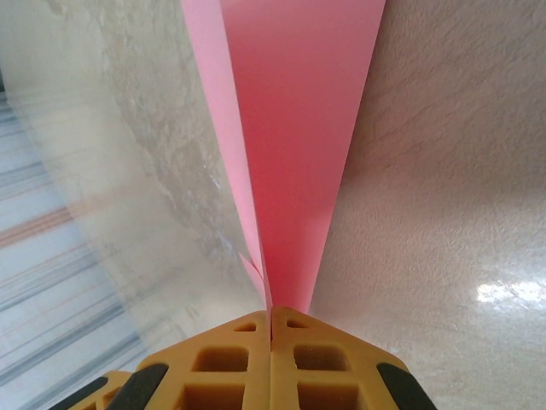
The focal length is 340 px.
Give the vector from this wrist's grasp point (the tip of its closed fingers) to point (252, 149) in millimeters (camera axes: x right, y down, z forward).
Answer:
(-7, -52, 24)

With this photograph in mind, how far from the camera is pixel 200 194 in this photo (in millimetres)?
210

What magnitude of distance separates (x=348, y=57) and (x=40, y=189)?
737 millimetres

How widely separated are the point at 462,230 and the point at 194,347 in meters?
0.08

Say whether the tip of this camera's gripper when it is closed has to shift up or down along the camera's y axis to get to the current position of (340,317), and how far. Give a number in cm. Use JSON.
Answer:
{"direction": "down", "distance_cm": 2.0}

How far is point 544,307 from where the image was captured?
0.298 ft

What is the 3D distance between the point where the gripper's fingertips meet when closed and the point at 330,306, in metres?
0.07

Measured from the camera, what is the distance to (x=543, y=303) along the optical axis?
0.09 metres

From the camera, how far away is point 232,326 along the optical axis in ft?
0.26

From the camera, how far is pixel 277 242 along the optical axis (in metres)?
0.13

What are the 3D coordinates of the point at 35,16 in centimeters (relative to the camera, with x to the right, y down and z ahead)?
(-21.4, -16.9, 30.2)

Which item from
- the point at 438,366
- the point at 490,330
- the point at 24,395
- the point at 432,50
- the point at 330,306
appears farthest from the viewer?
the point at 24,395

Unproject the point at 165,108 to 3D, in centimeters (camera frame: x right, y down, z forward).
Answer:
(-6.2, -5.6, 19.7)

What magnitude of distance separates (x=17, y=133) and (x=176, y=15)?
67.9 centimetres

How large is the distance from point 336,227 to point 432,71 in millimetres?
68

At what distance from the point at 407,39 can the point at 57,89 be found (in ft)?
1.24

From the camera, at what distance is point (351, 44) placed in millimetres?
96

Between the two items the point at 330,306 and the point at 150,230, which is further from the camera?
the point at 150,230

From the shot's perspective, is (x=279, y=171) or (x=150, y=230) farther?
(x=150, y=230)

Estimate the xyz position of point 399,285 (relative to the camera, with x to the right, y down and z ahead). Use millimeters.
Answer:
(48, 31, 125)

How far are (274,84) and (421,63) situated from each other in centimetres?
4.4

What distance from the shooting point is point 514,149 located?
0.08 meters

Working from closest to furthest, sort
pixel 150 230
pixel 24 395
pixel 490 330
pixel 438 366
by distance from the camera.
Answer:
1. pixel 490 330
2. pixel 438 366
3. pixel 150 230
4. pixel 24 395

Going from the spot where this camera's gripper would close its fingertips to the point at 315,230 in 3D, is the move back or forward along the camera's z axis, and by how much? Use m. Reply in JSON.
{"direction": "forward", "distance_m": 0.033}

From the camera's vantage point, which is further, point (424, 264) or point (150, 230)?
point (150, 230)

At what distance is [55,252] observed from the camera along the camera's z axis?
2.133 ft

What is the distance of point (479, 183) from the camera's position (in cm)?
9.0
